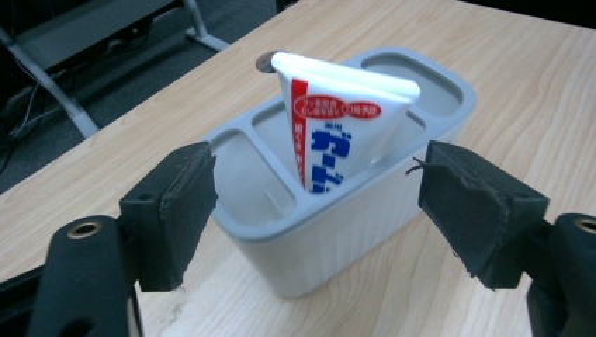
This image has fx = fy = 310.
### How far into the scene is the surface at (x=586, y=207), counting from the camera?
23.0 cm

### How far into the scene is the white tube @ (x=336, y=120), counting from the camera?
12.7 cm

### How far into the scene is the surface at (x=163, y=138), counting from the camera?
33.7 cm

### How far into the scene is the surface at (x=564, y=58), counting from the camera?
33.0 cm

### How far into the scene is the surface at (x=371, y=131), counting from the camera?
12.7 cm

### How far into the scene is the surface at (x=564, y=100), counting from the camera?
29.5 cm

